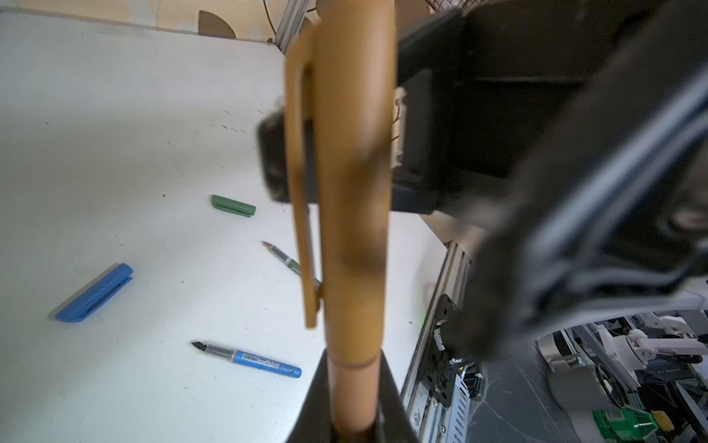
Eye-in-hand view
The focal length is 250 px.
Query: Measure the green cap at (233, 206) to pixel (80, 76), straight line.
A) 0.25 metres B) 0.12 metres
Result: A
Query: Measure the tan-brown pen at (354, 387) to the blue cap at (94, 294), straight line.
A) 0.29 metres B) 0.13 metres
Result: A
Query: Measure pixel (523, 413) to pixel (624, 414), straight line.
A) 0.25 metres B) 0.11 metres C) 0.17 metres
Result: A
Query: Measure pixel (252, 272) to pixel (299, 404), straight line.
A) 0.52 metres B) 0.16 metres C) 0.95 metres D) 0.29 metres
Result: B
